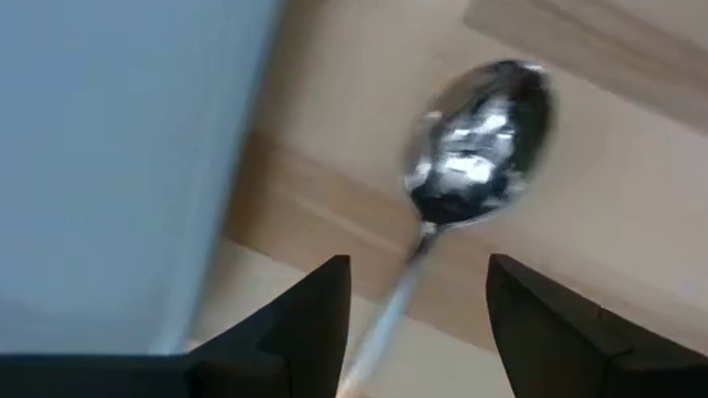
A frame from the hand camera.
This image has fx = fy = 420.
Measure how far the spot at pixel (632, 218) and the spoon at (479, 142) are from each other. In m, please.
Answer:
0.068 m
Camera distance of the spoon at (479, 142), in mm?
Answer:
121 mm
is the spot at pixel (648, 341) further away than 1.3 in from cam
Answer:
yes
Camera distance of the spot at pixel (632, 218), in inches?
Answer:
5.5 in
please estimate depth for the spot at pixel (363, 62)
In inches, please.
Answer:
5.2 in
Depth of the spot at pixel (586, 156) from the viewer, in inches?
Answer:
5.3 in
